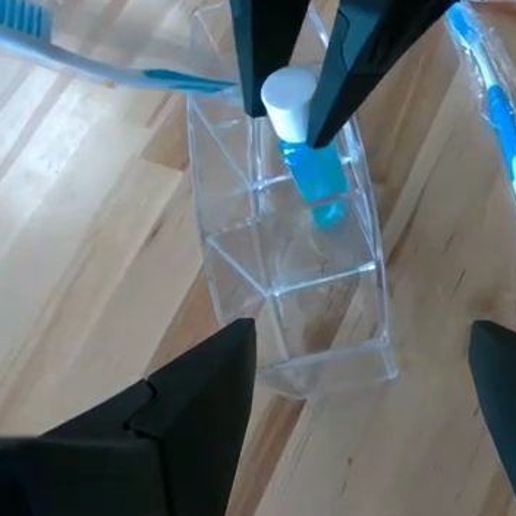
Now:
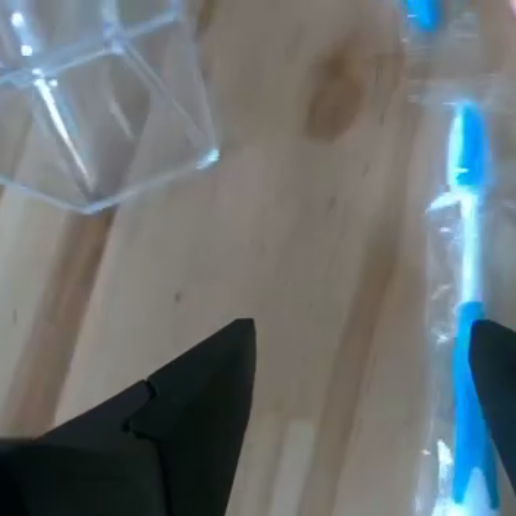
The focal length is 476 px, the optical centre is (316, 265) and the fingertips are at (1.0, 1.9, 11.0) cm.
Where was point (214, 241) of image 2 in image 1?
[385, 439]
